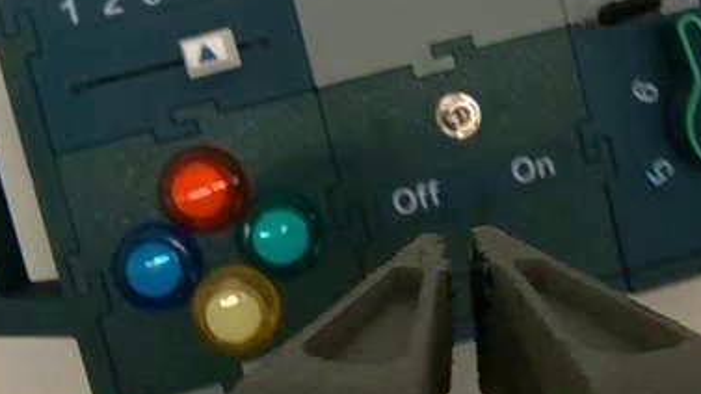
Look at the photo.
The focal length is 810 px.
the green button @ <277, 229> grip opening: 2 centimeters
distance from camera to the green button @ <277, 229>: 29 centimeters
